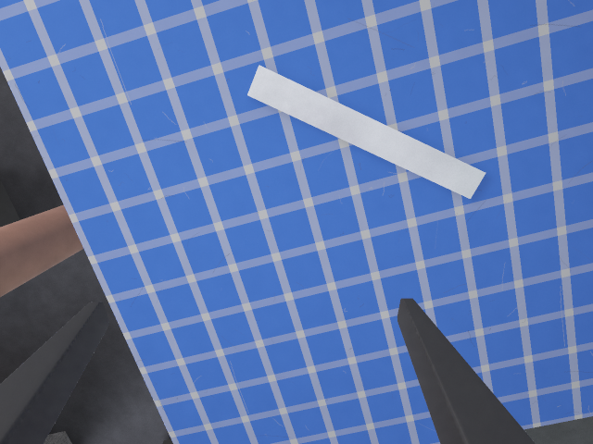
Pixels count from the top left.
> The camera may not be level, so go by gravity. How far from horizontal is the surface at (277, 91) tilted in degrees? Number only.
0
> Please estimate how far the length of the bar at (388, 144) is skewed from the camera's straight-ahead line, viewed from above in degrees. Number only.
71
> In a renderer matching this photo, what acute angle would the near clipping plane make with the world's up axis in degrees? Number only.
74
